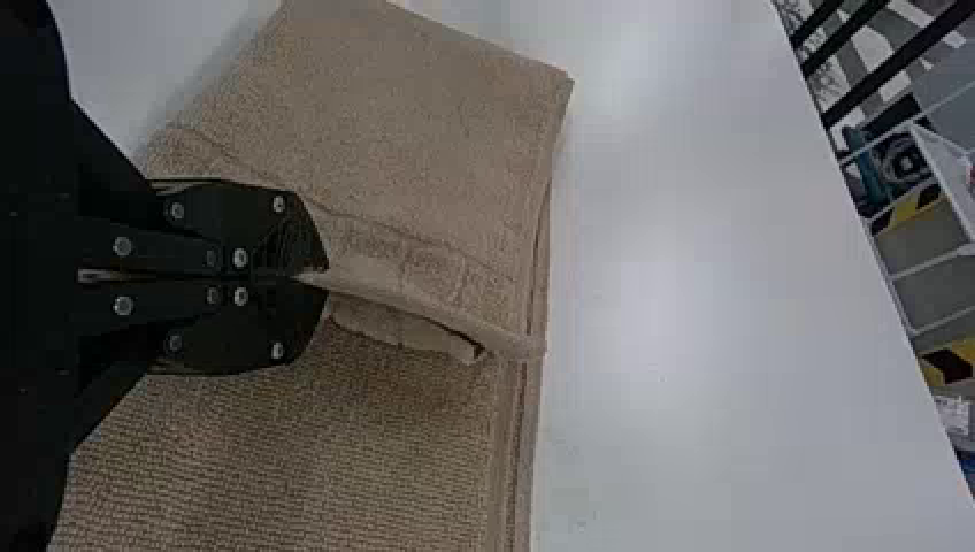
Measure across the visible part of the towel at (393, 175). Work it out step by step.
Actual size ≈ 18.5 cm
Edge pixels: (196, 99), (537, 232)
Size in pixels = √((537 − 196)² + (232 − 99)²) = 366 px
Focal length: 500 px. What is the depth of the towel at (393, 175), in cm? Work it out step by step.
Depth = focal length × actual size / size in pixels = 500 × 18.5 / 366 = 25.3 cm
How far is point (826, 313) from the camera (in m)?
0.361
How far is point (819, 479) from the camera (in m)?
0.279
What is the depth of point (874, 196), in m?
2.167
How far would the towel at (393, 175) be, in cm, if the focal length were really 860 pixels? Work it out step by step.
Depth = focal length × actual size / size in pixels = 860 × 18.5 / 366 = 43.5 cm
